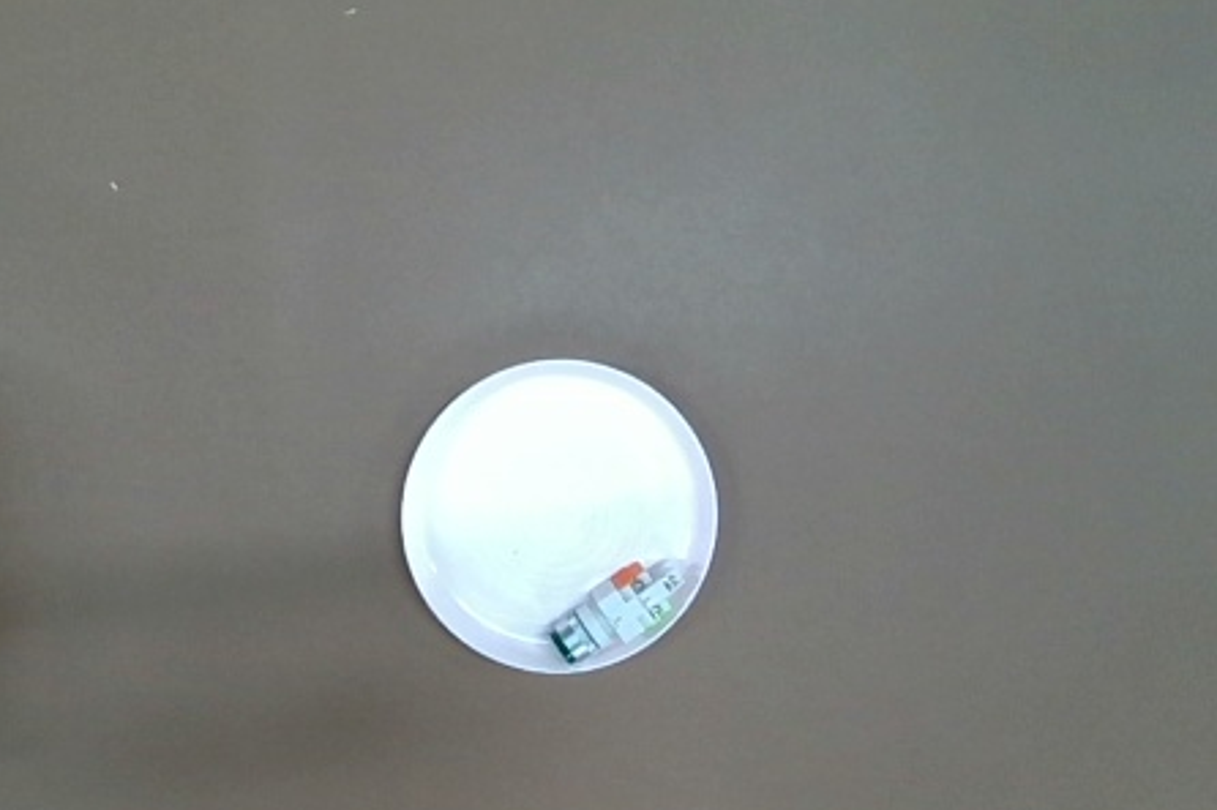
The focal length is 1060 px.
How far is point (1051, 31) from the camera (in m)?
0.593
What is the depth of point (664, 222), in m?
0.610
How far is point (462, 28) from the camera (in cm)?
59.5
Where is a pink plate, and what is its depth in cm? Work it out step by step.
Location: (519, 492)
Opposite edges: (402, 518), (716, 518)
Span in pixels = 716 - 402 = 314 px
Real span ≈ 18.5 cm
Depth = focal length * real span / span in pixels = 1060 * 18.5 / 314 = 62.5 cm
